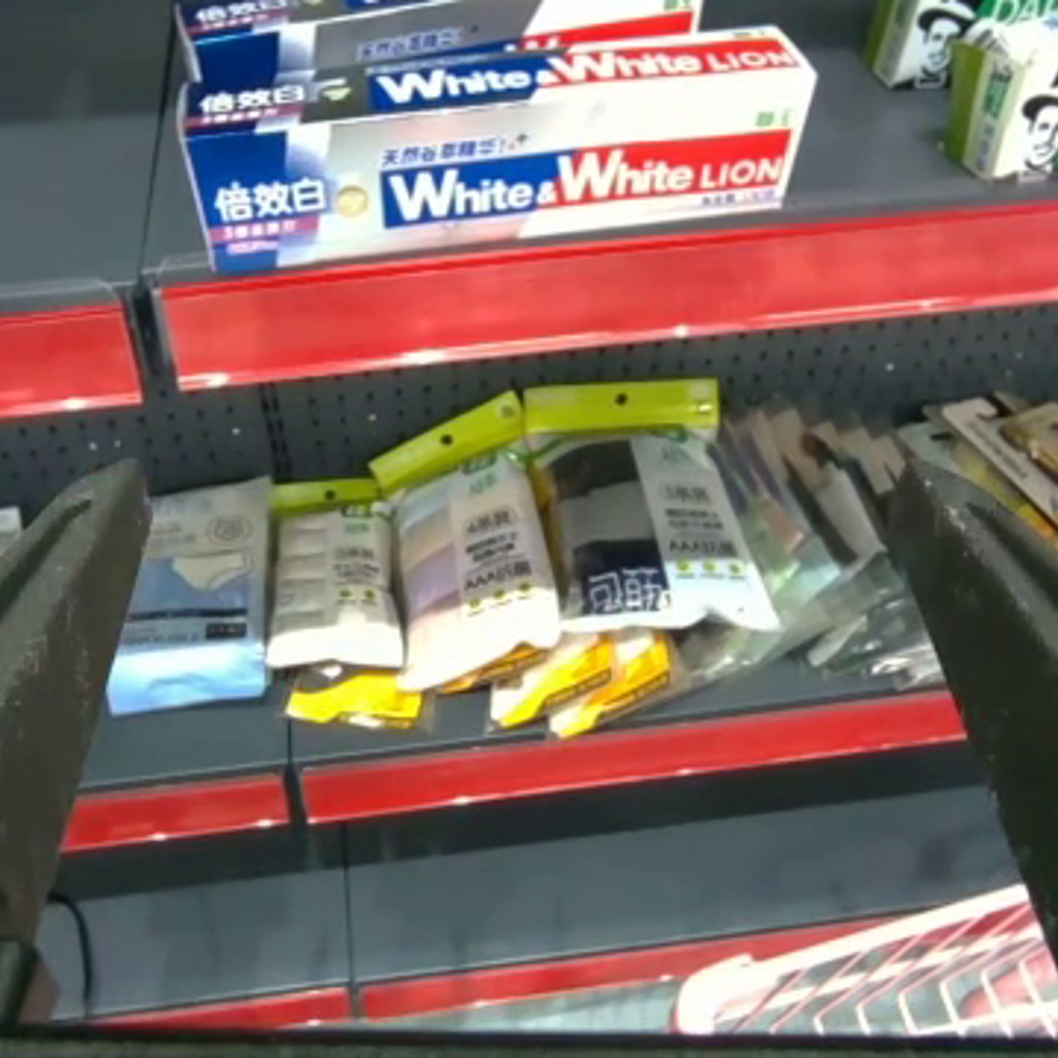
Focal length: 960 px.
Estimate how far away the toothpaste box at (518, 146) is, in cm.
35.0
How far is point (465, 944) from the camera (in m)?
0.950
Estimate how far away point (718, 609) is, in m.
0.630
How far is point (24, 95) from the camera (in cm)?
48.2
